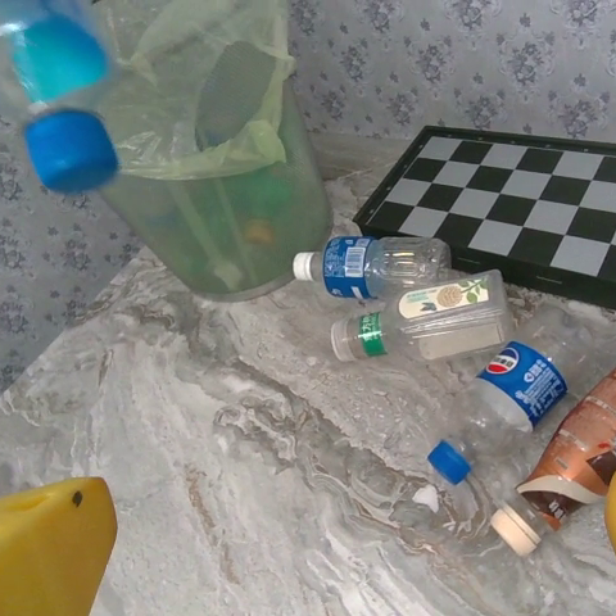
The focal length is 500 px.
### In the image, which direction should the brown-labelled bottle at x=610, y=430 be nudged to increase its distance from the blue-capped Pepsi bottle at x=515, y=393, left or right?
Right

### For a viewer looking at a mirror reflection of this photo, which item sits on the left-hand side, the held bottle at x=51, y=90 or the blue-capped Pepsi bottle at x=515, y=393?
The blue-capped Pepsi bottle

### As a shutter curtain closes across the frame starting from the left, which is hidden last, the held bottle at x=51, y=90 or the brown-labelled bottle at x=610, y=430?
The brown-labelled bottle

